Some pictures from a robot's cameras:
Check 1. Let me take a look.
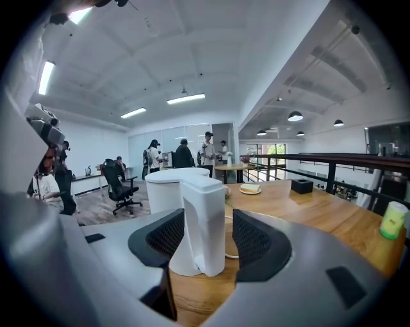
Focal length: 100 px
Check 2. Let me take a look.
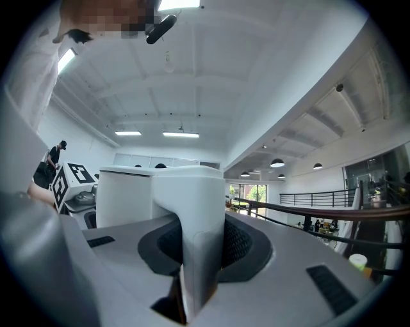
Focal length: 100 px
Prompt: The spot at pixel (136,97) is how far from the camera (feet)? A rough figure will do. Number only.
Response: 8

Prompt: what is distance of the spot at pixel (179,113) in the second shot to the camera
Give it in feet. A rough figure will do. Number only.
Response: 11

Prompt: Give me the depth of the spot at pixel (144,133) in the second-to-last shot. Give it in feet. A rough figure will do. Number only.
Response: 14

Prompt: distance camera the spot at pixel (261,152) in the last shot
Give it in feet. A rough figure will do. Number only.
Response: 16

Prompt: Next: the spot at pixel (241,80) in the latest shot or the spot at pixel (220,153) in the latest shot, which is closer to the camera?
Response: spot at pixel (241,80) in the latest shot

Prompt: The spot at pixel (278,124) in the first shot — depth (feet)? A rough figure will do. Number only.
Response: 16

